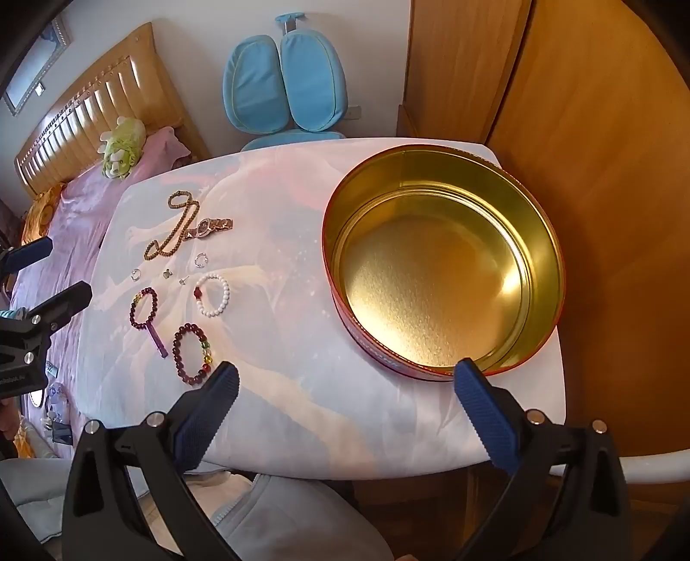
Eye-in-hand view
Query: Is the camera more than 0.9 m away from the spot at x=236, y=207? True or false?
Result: false
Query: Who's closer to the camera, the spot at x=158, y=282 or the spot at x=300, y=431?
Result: The spot at x=300, y=431 is in front.
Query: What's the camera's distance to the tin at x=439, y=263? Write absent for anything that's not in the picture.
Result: Its depth is about 0.309 m.
